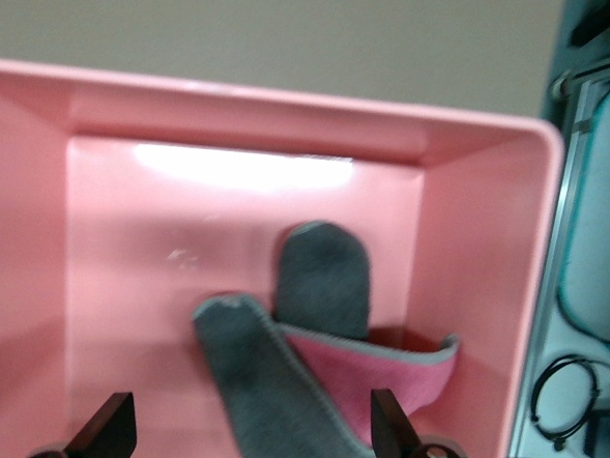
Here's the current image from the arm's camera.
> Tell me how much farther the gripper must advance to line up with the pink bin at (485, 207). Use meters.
0.047 m
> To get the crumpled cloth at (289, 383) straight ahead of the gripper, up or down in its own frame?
down
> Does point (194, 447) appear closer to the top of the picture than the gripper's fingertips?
no
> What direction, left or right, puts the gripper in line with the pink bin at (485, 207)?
right
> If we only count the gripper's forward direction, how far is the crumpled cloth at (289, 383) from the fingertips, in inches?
3.1 in
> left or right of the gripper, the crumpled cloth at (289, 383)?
right
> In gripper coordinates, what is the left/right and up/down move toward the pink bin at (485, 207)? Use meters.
right: 0.115 m, up: 0.076 m
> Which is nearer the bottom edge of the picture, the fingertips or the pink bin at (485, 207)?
the fingertips
